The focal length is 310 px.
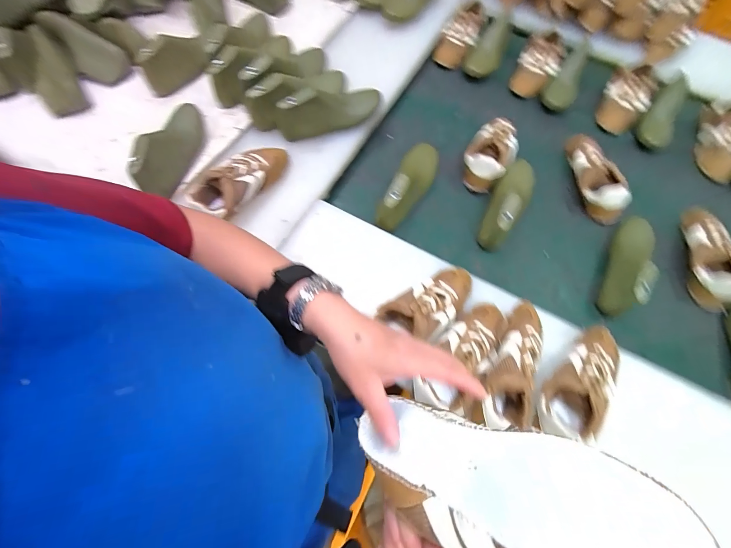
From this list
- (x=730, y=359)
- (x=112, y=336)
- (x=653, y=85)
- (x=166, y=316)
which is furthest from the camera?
(x=653, y=85)

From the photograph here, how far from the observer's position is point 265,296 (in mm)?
290

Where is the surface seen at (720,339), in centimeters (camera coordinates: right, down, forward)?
(74.3, 13.6, 64.5)

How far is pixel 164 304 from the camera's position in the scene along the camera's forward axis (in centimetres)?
18.8

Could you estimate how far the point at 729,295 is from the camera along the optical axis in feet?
1.989

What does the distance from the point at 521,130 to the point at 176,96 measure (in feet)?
2.805

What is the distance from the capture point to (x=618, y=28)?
0.872m

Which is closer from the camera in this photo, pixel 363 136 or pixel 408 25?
pixel 363 136

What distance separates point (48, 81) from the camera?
674 mm

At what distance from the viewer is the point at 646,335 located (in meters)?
0.732

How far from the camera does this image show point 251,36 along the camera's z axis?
720mm

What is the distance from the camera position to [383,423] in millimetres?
251

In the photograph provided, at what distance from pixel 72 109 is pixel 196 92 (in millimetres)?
260

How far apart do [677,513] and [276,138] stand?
75.7cm

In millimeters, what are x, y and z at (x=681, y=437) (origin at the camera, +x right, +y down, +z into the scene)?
(544, 281, 531)

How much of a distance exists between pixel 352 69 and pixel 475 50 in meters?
0.348

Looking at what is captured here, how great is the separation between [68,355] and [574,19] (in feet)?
4.192

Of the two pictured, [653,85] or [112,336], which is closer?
[112,336]

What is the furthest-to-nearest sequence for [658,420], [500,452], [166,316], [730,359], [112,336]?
[730,359] → [658,420] → [500,452] → [166,316] → [112,336]

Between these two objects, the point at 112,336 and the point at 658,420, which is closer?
the point at 112,336

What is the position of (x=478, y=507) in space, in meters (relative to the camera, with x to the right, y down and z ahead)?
(0.083, 0.173, 0.228)

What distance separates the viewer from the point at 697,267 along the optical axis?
0.636 meters

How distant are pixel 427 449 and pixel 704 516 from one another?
0.575 metres
